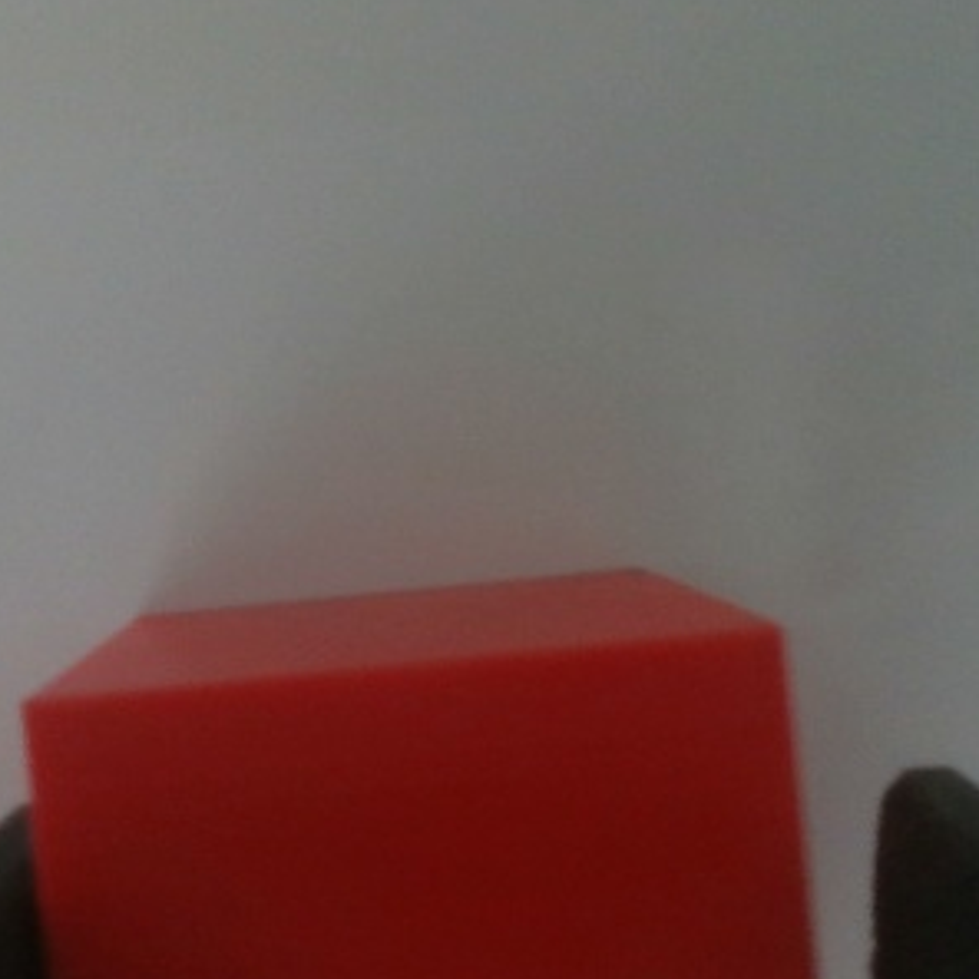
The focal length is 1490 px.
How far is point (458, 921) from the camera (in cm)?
10.3
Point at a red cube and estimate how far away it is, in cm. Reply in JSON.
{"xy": [425, 884], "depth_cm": 10.3}
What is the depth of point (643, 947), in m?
0.103
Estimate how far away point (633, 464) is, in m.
0.160
